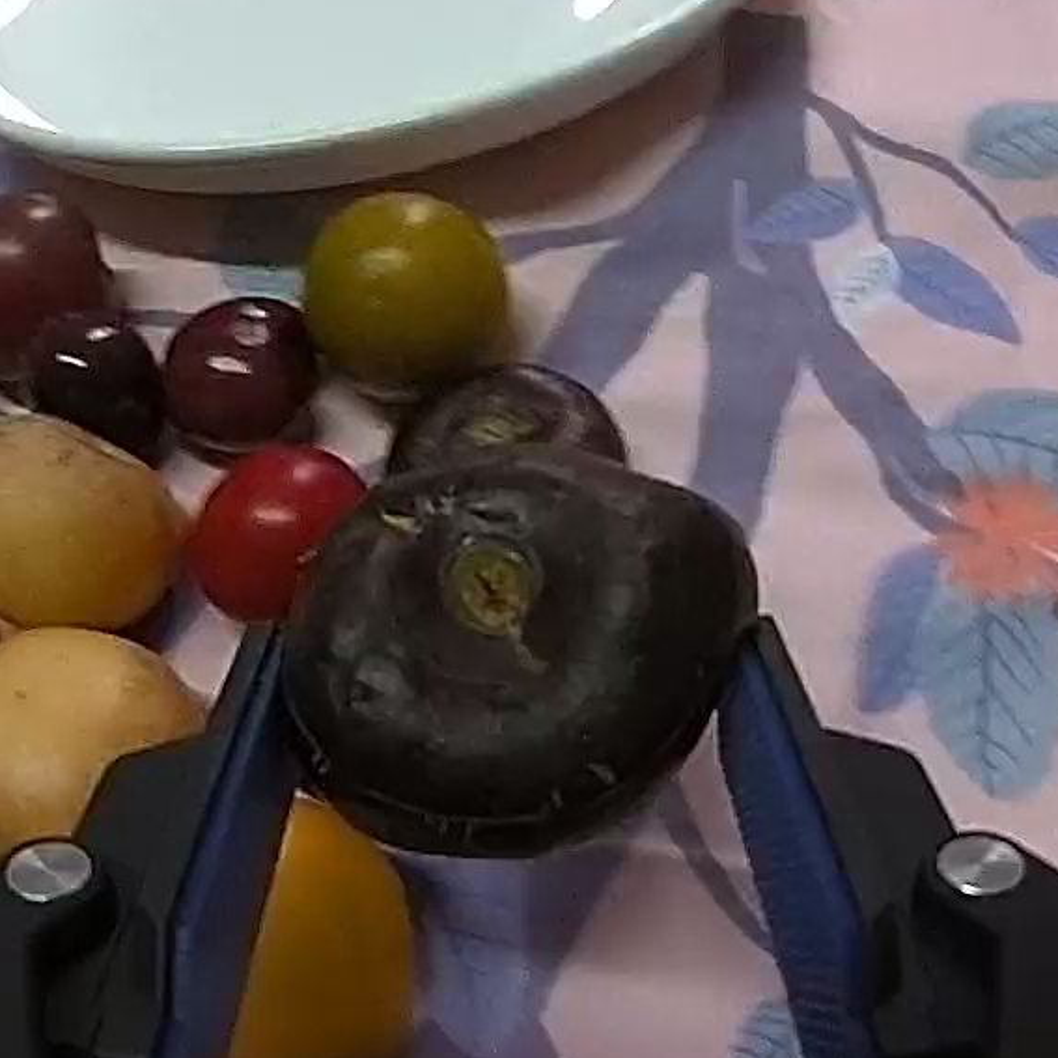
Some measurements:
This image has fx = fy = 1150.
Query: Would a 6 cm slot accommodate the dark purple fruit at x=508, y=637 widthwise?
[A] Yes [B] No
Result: [A]
